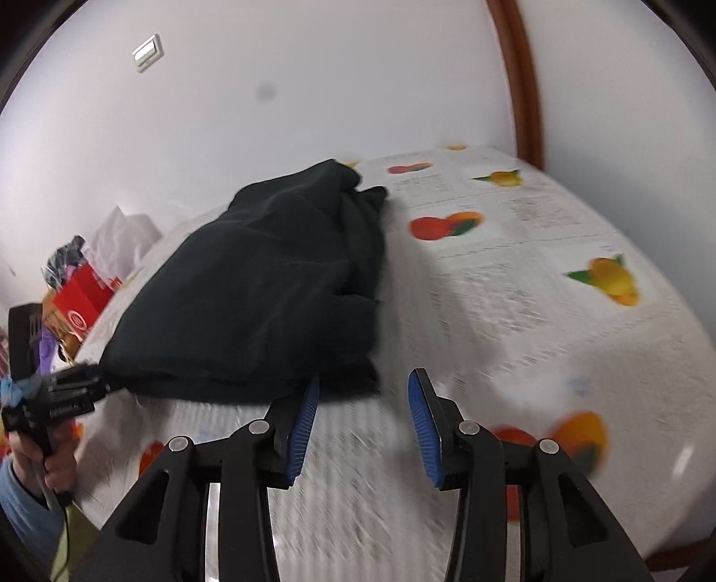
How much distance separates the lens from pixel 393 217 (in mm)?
306

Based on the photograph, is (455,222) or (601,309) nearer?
(601,309)

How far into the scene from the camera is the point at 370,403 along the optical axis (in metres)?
0.153

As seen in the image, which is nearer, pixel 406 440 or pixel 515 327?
pixel 406 440

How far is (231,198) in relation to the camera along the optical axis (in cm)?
60.3

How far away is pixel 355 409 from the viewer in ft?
0.498

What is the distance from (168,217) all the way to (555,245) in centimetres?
86.7

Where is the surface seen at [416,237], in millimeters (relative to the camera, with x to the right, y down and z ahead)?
(53, -68, 266)

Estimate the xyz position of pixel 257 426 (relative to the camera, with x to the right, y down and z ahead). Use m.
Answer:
(-0.033, 0.038, 0.076)

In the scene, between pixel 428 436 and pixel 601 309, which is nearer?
pixel 428 436

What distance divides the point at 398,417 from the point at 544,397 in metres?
0.084

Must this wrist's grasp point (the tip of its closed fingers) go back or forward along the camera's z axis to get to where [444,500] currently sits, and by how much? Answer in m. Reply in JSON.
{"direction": "back", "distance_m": 0.027}

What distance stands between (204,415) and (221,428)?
0.022 m

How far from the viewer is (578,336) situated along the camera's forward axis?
0.466 ft

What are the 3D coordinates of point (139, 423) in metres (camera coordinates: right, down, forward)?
(-0.198, 0.104, 0.168)

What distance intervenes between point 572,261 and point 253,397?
0.899 feet

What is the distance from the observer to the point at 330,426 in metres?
0.147

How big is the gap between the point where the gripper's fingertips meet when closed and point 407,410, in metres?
0.035

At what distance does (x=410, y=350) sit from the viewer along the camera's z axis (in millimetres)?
173

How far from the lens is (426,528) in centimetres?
9.4

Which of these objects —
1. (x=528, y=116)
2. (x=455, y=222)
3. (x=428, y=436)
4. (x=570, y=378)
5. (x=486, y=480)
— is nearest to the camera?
(x=486, y=480)

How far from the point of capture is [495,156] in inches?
16.92

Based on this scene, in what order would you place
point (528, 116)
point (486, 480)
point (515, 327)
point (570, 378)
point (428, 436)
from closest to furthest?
1. point (486, 480)
2. point (428, 436)
3. point (570, 378)
4. point (515, 327)
5. point (528, 116)

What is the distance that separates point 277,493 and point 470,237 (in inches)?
10.13

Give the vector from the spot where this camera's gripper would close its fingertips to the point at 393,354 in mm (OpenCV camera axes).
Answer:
(18, -6, 45)

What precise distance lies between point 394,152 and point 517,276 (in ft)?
1.572

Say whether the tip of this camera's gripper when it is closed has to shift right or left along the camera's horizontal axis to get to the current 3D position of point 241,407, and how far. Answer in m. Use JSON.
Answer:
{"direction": "left", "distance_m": 0.084}
